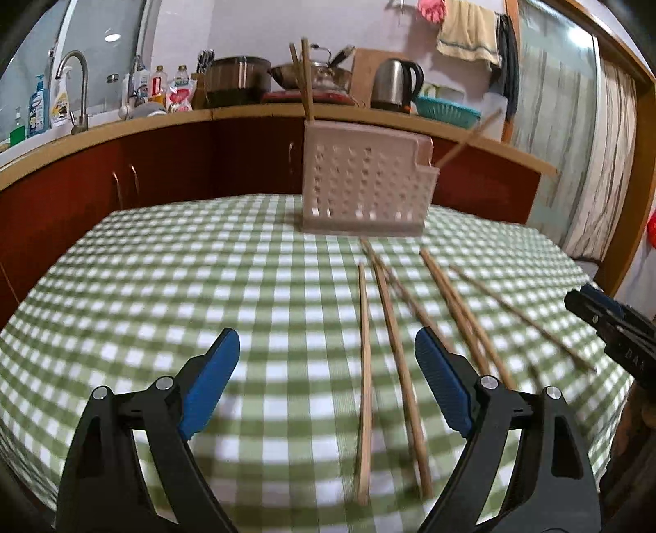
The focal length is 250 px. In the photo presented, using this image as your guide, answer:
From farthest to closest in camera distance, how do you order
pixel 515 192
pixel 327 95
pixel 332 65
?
pixel 327 95 > pixel 332 65 > pixel 515 192

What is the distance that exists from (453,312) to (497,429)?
18.9 cm

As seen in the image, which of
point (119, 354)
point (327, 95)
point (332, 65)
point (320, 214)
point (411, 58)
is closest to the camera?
point (119, 354)

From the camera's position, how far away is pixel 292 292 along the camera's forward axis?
0.24 metres

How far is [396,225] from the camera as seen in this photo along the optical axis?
343 mm

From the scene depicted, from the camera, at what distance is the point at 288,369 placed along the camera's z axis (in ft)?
0.54

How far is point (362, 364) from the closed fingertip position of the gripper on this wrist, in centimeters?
6.1

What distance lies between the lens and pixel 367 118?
1.942 feet

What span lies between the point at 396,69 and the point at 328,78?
24.6 centimetres

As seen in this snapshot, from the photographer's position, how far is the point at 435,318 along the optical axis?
21.9 cm

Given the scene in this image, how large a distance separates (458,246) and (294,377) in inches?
12.45

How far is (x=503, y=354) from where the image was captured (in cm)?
17.9

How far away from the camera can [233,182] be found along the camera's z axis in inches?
32.50

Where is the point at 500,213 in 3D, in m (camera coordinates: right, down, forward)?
(0.521, -0.155, 0.623)

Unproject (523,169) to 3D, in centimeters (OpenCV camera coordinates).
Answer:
(56.4, -27.4, 52.9)

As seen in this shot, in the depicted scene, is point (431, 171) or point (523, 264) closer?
point (431, 171)

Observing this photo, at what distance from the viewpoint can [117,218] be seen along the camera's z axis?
352 mm

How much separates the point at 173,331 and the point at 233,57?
1.01 meters

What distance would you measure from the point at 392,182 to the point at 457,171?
0.44 metres

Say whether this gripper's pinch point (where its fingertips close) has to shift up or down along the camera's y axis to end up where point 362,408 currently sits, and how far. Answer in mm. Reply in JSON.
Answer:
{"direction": "down", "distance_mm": 57}

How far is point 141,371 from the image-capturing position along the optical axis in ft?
0.45

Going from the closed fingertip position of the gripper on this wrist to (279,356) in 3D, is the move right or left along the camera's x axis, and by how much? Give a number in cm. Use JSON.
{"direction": "left", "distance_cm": 3.5}

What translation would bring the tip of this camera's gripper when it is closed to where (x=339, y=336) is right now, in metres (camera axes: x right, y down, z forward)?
(0.009, 0.022, 0.065)

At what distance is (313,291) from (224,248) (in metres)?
0.13

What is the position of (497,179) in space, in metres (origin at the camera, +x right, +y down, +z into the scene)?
(0.486, -0.245, 0.575)

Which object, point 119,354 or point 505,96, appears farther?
point 505,96

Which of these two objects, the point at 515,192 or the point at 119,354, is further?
the point at 515,192
